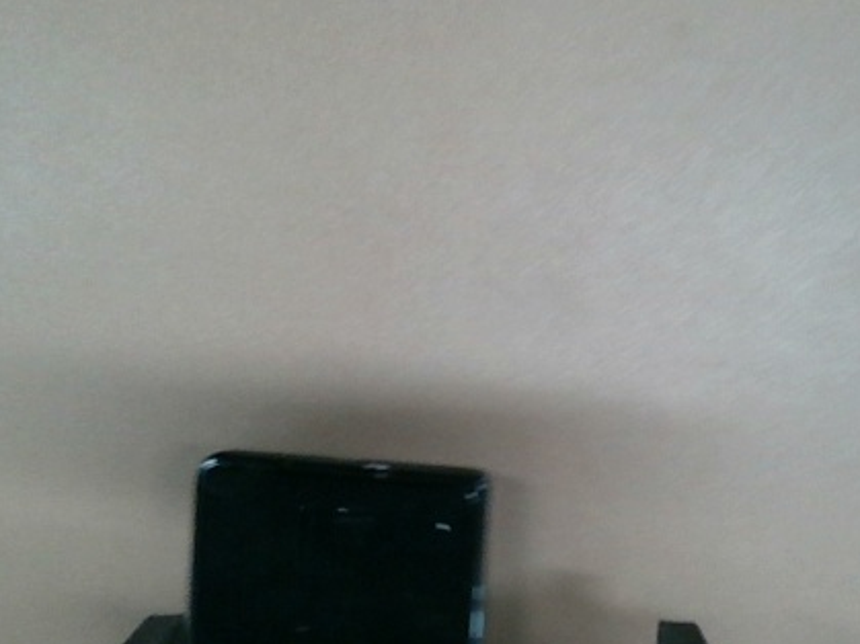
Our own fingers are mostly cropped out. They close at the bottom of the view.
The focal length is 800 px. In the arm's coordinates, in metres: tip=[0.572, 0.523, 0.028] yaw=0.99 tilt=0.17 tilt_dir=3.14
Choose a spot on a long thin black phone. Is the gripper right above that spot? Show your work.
Long thin black phone: pixel (333, 642)
Spot straight below the gripper: (436, 620)
Gap right in the picture ≈ -0.024 m
Gap up in the picture ≈ -0.006 m
Picture right, in the arm's axes = (cos(yaw), sin(yaw)) = (cos(0.99), sin(0.99)) = (0.549, 0.836)
Picture up, in the arm's axes = (-sin(yaw), cos(yaw)) = (-0.836, 0.549)
Move = gap right × picture right + gap up × picture up = -0.024 × (0.549, 0.836) + (-0.006) × (-0.836, 0.549) = (-0.008, -0.023) m
Goal = tip + move = (0.572, 0.523) + (-0.008, -0.023) = (0.564, 0.500) m
Length of the move = √((-0.008)² + (-0.023)²) = 0.024 m
Lined up (within 0.02 m)? 0.024 ≥ 0.02, so no
